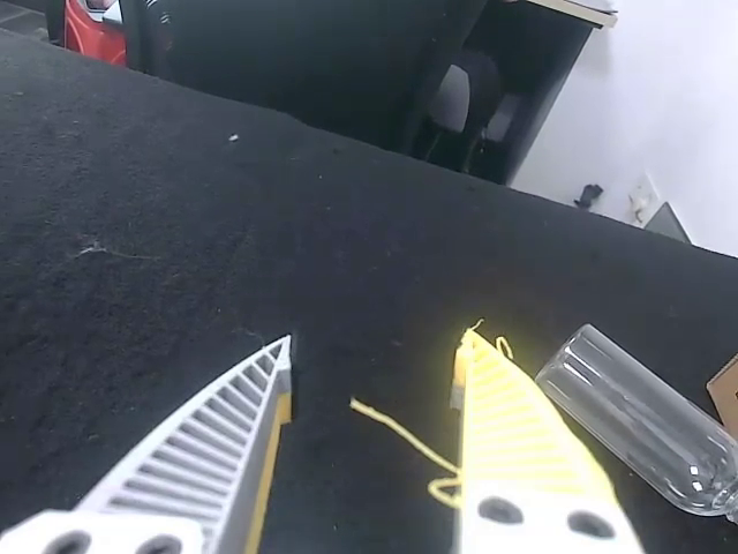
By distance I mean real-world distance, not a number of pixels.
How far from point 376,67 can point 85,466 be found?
0.57 m

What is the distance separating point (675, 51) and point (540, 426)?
158.0cm

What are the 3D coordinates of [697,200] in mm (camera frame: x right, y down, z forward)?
(836, -170, 1278)

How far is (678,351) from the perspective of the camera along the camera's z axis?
13.29 inches

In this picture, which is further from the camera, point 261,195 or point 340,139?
point 340,139

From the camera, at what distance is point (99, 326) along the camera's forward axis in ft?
0.81

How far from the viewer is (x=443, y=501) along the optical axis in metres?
0.22

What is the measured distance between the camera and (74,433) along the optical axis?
0.21m

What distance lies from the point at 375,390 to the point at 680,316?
245 millimetres

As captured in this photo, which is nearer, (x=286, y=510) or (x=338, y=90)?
(x=286, y=510)

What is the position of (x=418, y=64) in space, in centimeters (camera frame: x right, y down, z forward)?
(7.8, -25.3, 64.3)

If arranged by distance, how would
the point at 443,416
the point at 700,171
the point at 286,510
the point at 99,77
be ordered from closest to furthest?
1. the point at 286,510
2. the point at 443,416
3. the point at 99,77
4. the point at 700,171

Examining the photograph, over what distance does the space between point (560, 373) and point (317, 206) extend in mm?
187

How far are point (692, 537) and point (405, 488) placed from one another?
0.14 metres

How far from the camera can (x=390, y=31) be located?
2.020ft

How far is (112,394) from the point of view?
224mm

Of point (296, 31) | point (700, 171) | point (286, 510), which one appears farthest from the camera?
point (700, 171)

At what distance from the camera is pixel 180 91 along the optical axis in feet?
1.41

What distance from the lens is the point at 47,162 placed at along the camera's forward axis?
32.7cm

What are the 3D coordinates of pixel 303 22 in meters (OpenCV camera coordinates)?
(-0.061, -0.295, 0.624)

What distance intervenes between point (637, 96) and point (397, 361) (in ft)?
4.96

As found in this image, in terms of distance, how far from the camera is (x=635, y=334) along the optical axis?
34.0 centimetres

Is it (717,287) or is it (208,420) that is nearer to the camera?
(208,420)
